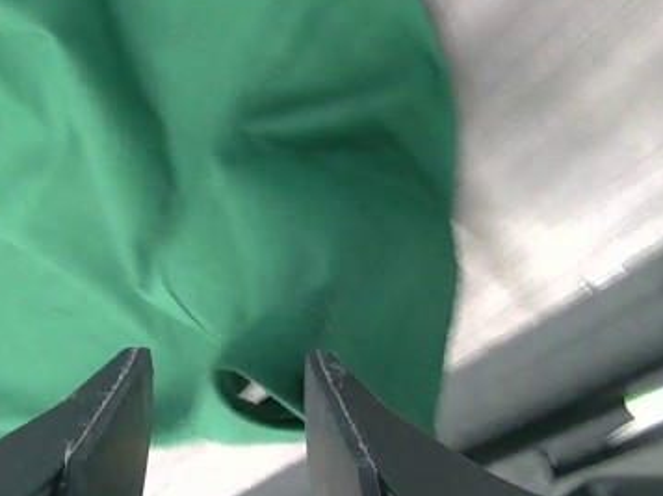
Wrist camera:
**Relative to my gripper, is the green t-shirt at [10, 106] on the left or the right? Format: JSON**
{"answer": "left"}

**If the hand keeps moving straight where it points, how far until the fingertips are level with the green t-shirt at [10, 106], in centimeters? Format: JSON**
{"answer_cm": 17.2}

